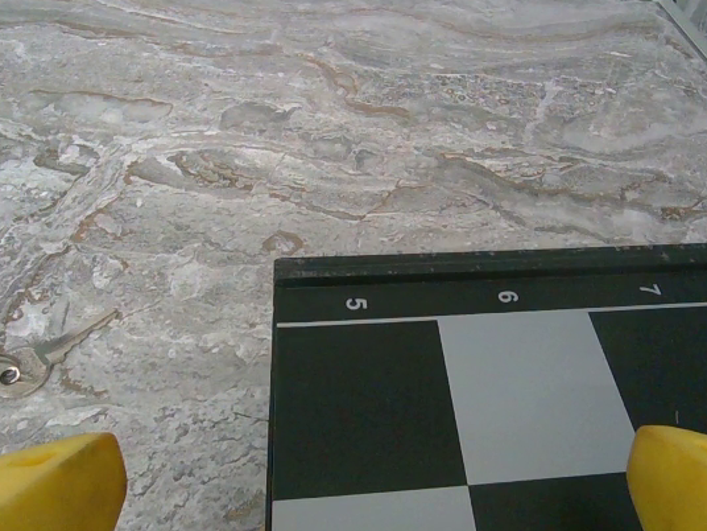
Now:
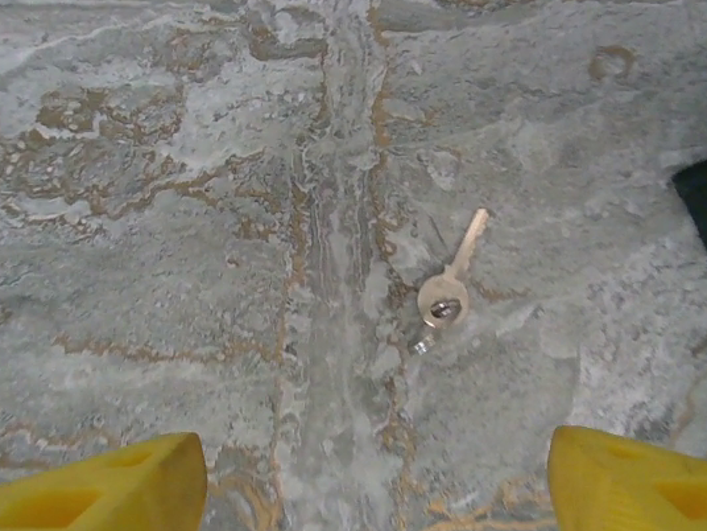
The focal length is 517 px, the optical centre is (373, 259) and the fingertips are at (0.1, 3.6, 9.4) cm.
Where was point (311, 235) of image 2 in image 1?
out of view
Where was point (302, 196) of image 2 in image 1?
out of view
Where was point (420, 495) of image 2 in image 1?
out of view
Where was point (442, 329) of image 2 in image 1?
[1, 399]
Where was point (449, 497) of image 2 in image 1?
out of view
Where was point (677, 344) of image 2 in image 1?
[215, 500]
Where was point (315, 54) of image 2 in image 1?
[76, 174]
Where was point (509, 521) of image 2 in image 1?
out of view
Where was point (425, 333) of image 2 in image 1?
out of view
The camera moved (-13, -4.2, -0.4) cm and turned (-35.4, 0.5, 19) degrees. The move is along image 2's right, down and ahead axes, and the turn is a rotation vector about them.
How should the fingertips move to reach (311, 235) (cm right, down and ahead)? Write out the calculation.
Match in image 1: out of view, so can't triangulate
Depth by eye ≈ 16.5 cm
Right of the camera = (x − centre x) × depth ÷ focal length = (311 − 373) × 16.5 ÷ 517 = -2.0 cm
Down from the camera = (y − centre y) × depth ÷ focal length = (235 − 259) × 16.5 ÷ 517 = -0.8 cm
Offset = (right, down, depth) − fingertips = (-2.0, -0.8, 16.5) − (0.1, 3.6, 9.4) = (-2.1, -4.4, 7.1) cm
Between the fingers? no
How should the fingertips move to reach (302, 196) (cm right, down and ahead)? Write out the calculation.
Match in image 1: out of view, so can't triangulate
Depth by eye ≈ 16.6 cm
Right of the camera = (x − centre x) × depth ÷ focal length = (302 − 373) × 16.6 ÷ 517 = -2.3 cm
Down from the camera = (y − centre y) × depth ÷ focal length = (196 − 259) × 16.6 ÷ 517 = -2.0 cm
Offset = (right, down, depth) − fingertips = (-2.3, -2.0, 16.6) − (0.1, 3.6, 9.4) = (-2.4, -5.6, 7.2) cm
Between the fingers? no
